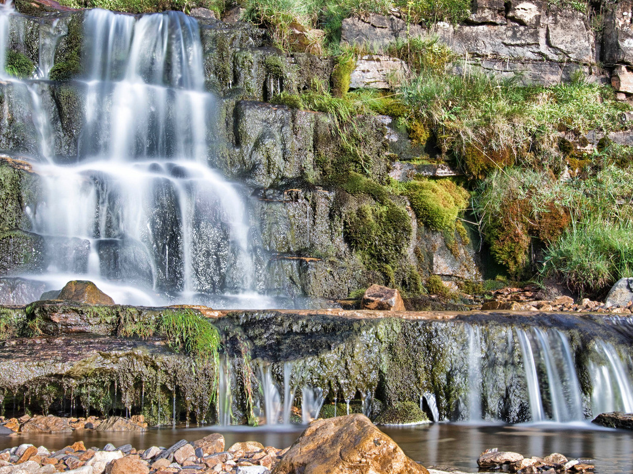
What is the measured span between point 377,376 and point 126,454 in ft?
9.16

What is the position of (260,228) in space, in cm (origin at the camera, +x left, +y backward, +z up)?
(73, -886, 11)

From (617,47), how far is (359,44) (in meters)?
5.15

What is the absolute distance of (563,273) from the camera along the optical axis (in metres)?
9.54

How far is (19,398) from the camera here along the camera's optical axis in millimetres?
5211

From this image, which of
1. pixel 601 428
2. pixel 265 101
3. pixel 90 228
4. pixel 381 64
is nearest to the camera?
pixel 601 428

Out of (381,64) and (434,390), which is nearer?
(434,390)

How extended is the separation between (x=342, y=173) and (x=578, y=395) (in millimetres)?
5108

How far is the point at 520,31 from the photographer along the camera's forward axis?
525 inches

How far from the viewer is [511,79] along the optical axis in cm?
1293

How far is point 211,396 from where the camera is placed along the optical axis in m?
5.60

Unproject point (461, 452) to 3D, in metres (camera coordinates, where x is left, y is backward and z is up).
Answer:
(-0.96, -4.44, -1.42)

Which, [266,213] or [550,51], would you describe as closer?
[266,213]

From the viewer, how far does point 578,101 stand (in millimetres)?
12320

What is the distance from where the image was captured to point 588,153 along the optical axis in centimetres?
1138

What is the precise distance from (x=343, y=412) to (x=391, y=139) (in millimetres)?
6176

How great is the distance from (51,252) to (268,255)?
2.59 meters

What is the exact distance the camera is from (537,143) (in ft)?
36.6

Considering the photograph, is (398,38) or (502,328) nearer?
(502,328)

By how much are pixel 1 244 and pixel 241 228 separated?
9.32ft

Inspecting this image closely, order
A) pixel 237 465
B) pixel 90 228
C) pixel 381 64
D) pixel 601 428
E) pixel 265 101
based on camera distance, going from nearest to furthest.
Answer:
pixel 237 465 → pixel 601 428 → pixel 90 228 → pixel 265 101 → pixel 381 64

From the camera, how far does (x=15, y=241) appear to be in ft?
25.9

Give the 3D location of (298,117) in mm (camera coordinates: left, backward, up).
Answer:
(271, -10163, 1799)
